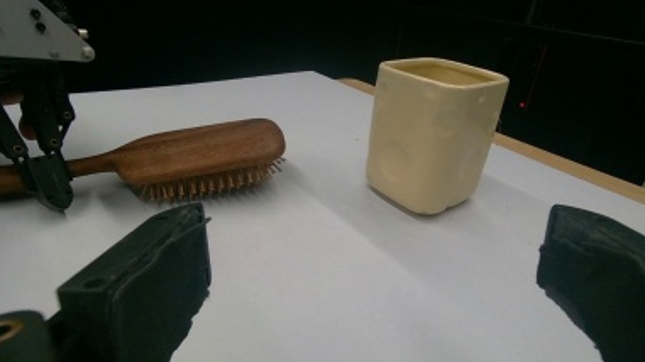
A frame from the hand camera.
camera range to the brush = 28 cm
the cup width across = 10 cm
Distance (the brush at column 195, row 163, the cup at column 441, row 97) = 18 cm
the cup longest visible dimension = 14 cm
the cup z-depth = 25 cm
